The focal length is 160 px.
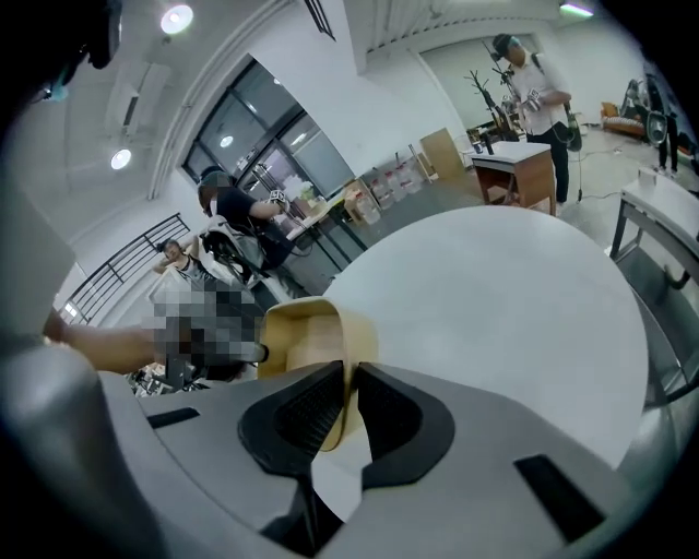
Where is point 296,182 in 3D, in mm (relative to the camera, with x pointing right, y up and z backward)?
(-1273, 2335, -3429)

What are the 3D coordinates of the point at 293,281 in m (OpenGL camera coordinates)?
(-0.362, 0.008, -1.005)

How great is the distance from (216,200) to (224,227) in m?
0.20

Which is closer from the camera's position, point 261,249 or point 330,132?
point 261,249

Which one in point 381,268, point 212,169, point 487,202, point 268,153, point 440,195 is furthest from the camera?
point 268,153

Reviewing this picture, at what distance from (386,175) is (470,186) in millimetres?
1425

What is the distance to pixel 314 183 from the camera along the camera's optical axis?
342.1cm

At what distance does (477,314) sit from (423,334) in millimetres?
69

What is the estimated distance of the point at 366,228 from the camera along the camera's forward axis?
2.69 meters

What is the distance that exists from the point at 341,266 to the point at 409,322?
6.028 ft

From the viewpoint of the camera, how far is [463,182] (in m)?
2.00

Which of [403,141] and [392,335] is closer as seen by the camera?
[392,335]

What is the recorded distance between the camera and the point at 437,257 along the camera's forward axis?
250mm

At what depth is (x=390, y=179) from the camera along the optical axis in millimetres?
2607

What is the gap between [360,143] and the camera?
2.65 m

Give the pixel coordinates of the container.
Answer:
[311, 333]

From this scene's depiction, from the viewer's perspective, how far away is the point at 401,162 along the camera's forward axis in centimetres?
246.7

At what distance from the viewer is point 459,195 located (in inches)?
68.29
